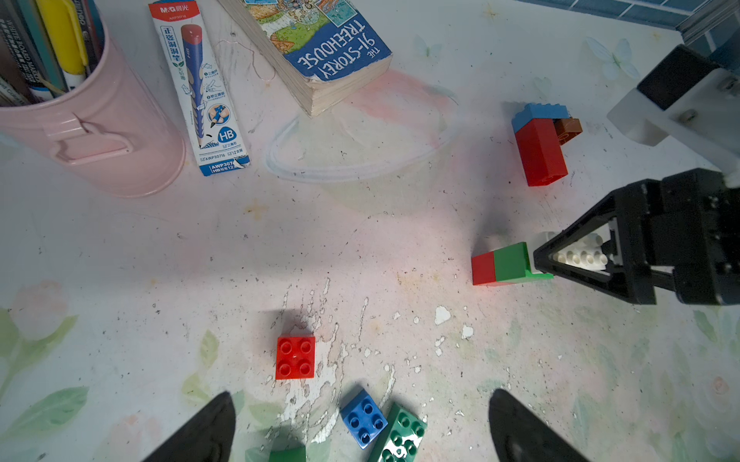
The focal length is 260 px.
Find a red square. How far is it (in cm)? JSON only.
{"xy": [296, 349], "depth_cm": 22.1}
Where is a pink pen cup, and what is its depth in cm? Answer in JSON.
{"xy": [104, 129], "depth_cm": 17.7}
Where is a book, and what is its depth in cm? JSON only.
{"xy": [327, 53], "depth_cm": 29.4}
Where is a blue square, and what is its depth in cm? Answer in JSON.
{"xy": [366, 422], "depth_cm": 24.1}
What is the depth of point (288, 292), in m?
0.26
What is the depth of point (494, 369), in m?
0.29
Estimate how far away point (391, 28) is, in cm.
36.0
